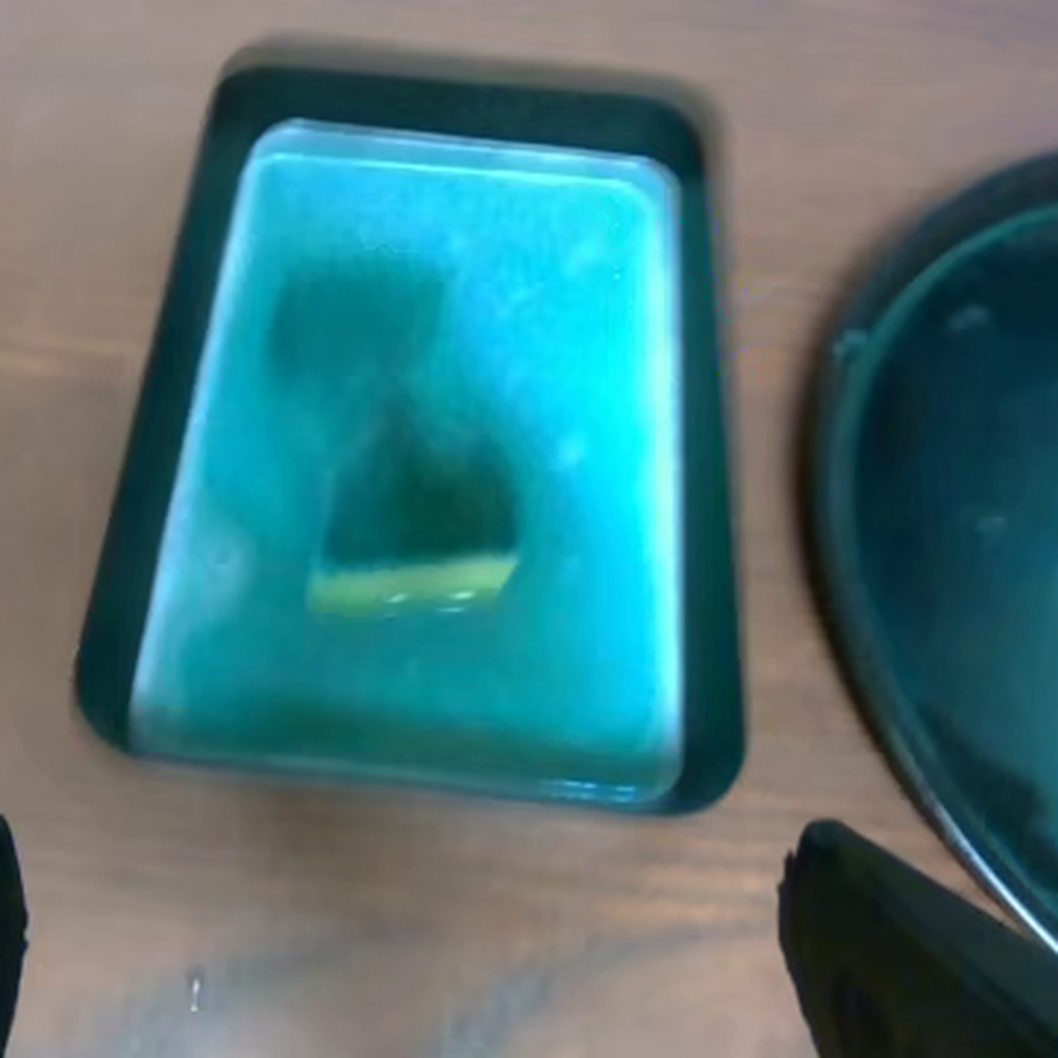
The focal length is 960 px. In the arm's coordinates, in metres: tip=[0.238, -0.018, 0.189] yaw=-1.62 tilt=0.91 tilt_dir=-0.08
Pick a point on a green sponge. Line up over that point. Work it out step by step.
Green sponge: at (412, 530)
Where the gripper would land: (369, 948)
Offset right in the picture ≈ 0.011 m
Offset up in the picture ≈ 0.118 m
Picture right, in the arm's axes = (cos(yaw), sin(yaw)) = (cos(-1.62), sin(-1.62)) = (-0.049, -0.999)
Picture up, in the arm's axes = (-sin(yaw), cos(yaw)) = (0.999, -0.049)
Move = offset right × picture right + offset up × picture up = 0.011 × (-0.049, -0.999) + 0.118 × (0.999, -0.049) = (0.117, -0.017) m
Goal = tip + move = (0.238, -0.018) + (0.117, -0.017) = (0.355, -0.035) m
Distance to move = √(0.117² + (-0.017)²) = 0.118 m
Already lined up (within 0.02 m)? 0.118 ≥ 0.02, so no
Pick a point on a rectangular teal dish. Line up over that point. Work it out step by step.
Rectangular teal dish: at (709, 442)
Where the gripper would land: (369, 948)
Offset right in the picture ≈ 0.116 m
Offset up in the picture ≈ 0.164 m
Picture right, in the arm's axes = (cos(yaw), sin(yaw)) = (cos(-1.62), sin(-1.62)) = (-0.049, -0.999)
Picture up, in the arm's axes = (-sin(yaw), cos(yaw)) = (0.999, -0.049)
Move = offset right × picture right + offset up × picture up = 0.116 × (-0.049, -0.999) + 0.164 × (0.999, -0.049) = (0.158, -0.124) m
Goal = tip + move = (0.238, -0.018) + (0.158, -0.124) = (0.396, -0.142) m
Distance to move = √(0.158² + (-0.124)²) = 0.201 m
Already lined up (within 0.02 m)? 0.201 ≥ 0.02, so no
